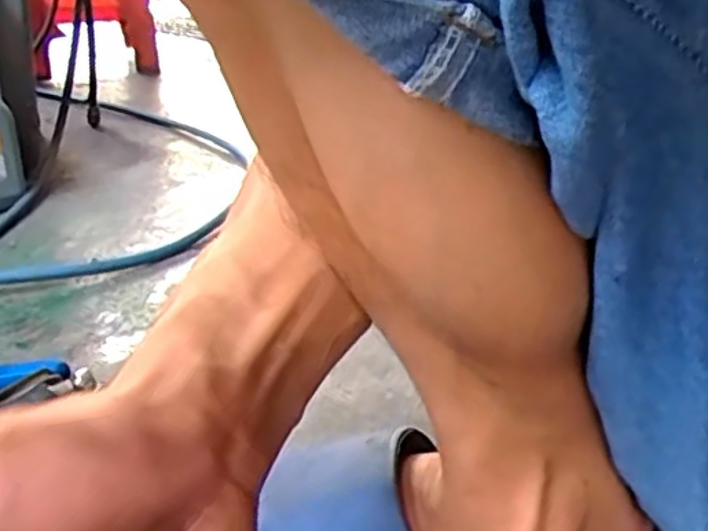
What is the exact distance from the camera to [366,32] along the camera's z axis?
17.4 cm

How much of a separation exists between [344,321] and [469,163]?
122 mm

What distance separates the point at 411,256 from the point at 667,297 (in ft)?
0.279

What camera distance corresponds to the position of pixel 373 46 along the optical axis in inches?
6.95

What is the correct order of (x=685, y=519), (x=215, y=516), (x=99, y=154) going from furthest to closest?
(x=99, y=154) → (x=685, y=519) → (x=215, y=516)

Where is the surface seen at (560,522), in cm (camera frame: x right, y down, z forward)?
(9.1, 11.4, 36.9)

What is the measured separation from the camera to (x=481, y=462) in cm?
35.1

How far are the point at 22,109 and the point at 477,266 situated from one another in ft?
3.140

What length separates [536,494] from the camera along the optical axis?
358 millimetres

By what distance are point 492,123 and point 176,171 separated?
3.261ft

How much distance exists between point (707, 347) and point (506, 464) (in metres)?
0.115

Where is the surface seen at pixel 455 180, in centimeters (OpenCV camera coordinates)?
(2.6, -2.2, 20.7)

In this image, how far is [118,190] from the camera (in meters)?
1.072

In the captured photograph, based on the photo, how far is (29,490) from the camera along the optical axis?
0.168 metres

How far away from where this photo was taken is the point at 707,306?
0.249 m

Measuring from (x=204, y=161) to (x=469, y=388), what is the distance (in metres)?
0.910

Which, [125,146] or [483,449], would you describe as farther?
[125,146]

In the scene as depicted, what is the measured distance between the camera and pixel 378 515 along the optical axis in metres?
0.413

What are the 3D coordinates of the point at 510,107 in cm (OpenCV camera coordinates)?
(3.9, -3.9, 20.3)

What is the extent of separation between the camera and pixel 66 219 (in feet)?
3.180

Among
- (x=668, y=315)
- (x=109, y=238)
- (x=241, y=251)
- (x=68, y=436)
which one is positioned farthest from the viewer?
(x=109, y=238)

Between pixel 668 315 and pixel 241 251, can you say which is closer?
pixel 668 315

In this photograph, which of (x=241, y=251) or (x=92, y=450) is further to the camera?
(x=241, y=251)
